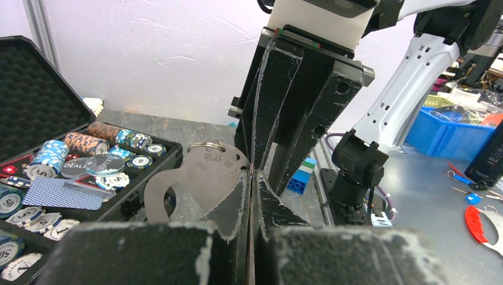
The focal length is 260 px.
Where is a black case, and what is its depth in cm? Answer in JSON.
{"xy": [44, 111], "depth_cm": 49.8}
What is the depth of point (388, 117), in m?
0.419
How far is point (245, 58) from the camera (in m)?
0.685
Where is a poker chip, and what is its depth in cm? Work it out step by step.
Position in the image: (140, 161)
Edge pixels: (127, 162), (152, 162)
Size in pixels = 152 - 127 = 25 px
True size ~ 4.1 cm
Depth = focal length * true size / size in pixels = 260 * 4.1 / 25 = 42.6 cm
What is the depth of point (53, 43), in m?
0.670
